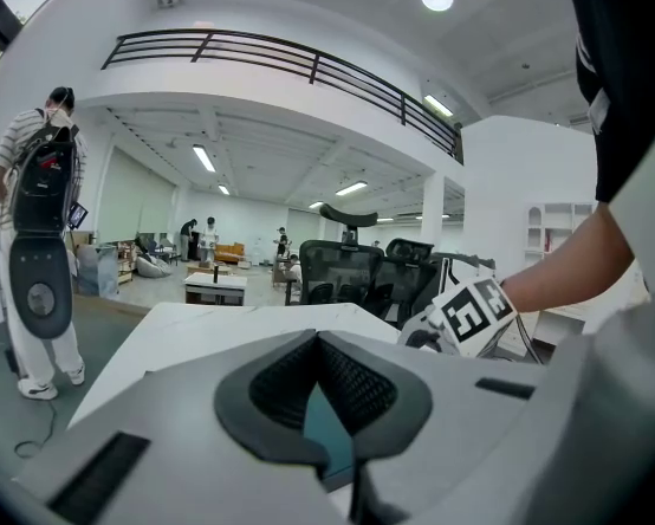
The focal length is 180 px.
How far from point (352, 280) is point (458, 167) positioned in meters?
3.171

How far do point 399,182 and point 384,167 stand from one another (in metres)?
0.816

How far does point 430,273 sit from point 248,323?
127.7cm

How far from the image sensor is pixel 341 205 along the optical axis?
503.3 centimetres

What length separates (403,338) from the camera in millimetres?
290

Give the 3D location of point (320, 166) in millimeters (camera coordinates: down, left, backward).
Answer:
(-1773, 104, -2995)

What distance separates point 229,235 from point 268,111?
162.49 inches

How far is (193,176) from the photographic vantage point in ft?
12.681

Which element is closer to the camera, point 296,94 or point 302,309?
point 302,309

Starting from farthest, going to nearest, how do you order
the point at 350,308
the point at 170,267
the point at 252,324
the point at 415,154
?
the point at 170,267, the point at 415,154, the point at 350,308, the point at 252,324

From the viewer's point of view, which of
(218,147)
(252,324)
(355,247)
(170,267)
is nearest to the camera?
(252,324)

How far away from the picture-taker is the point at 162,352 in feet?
0.841

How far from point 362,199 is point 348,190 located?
97.0 cm

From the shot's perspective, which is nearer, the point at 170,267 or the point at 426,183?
the point at 426,183

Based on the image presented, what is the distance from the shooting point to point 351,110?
1.684 metres

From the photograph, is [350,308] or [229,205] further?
[229,205]

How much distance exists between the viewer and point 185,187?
4.008 meters

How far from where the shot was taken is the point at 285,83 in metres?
1.344

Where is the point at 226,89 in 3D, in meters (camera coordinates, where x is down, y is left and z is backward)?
(-1.736, 1.003, -1.147)

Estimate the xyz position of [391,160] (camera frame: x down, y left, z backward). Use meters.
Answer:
(-1.576, -1.030, -2.449)

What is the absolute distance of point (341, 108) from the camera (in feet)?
5.365

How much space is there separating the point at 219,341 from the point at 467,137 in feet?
14.712

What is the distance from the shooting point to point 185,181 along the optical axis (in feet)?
12.981
